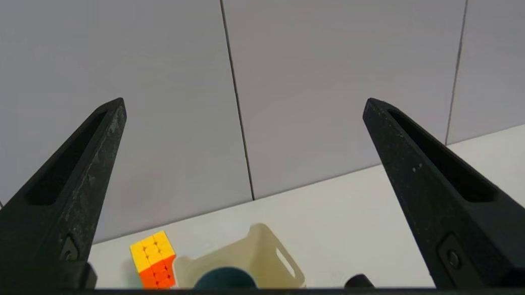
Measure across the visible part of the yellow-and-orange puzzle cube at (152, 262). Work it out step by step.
Actual size: about 5.5 cm
Opposite edges: (136, 269), (175, 255)
Apparent size = sqrt((175 - 136)^2 + (269 - 255)^2) = 41 px
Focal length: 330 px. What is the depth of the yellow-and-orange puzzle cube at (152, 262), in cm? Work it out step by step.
Depth = focal length * actual size / apparent size = 330 * 5.5 / 41 = 44.3 cm
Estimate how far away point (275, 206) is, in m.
0.586
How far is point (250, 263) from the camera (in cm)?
39.7
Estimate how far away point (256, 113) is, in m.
0.535
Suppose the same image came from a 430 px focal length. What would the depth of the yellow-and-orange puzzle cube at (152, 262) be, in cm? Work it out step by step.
Depth = focal length * actual size / apparent size = 430 * 5.5 / 41 = 57.7 cm
